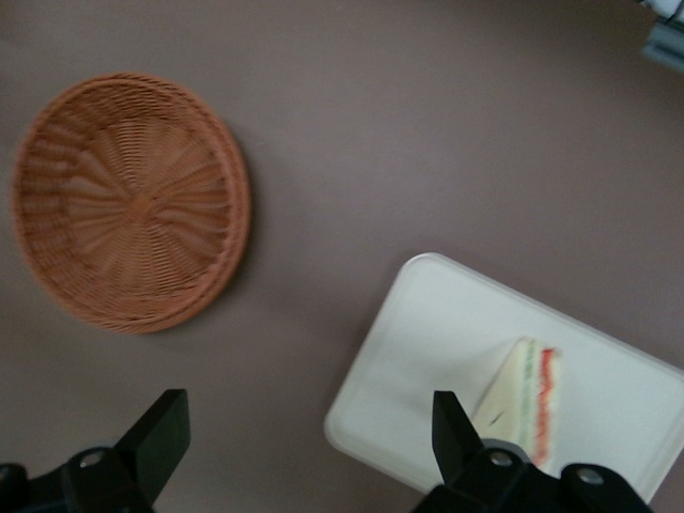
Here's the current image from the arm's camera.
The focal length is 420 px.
1. How much should the hand move up or down, in its own frame, to line up with the sandwich in meters? Round it. Just the number. Use signs: + is down.
0.13
2. In the direction the fingers point, how far is the tray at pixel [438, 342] ahead of the jaws in meters? Round it. Just the number.
0.32
3. Where does the tray sit, left or right, with respect to the gripper?
right
4. Tell me if the sandwich is further right than the fingers.
yep
5. How far to go forward till I'm level with the sandwich in meters? Round it. Just the number.
0.24
